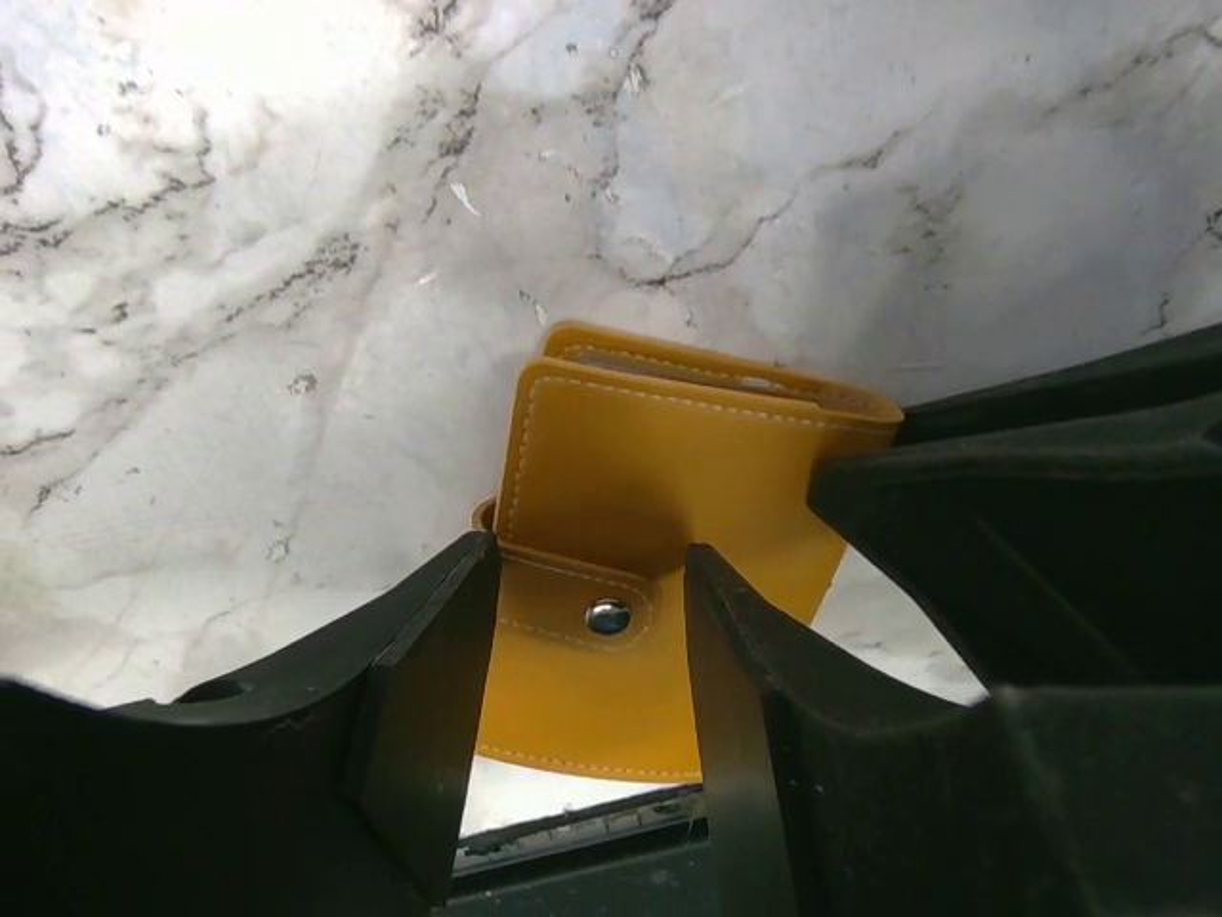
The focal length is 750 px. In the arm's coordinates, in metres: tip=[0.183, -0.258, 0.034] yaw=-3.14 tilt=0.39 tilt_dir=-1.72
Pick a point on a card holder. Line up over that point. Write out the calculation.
Card holder: at (650, 461)
Spot straight below the gripper: (583, 545)
Offset right in the image ≈ 0.013 m
Offset up in the image ≈ 0.020 m
Image right, in the arm's axes = (cos(yaw), sin(yaw)) = (cos(-3.14), sin(-3.14)) = (-1.000, -0.002)
Image up, in the arm's axes = (-sin(yaw), cos(yaw)) = (0.002, -1.000)
Move = offset right × image right + offset up × image up = 0.013 × (-1.000, -0.002) + 0.020 × (0.002, -1.000) = (-0.013, -0.020) m
Target = tip + move = (0.183, -0.258) + (-0.013, -0.020) = (0.170, -0.278) m
Length of the move = √((-0.013)² + (-0.020)²) = 0.024 m
Lined up already (within 0.02 m)? 0.024 ≥ 0.02, so no
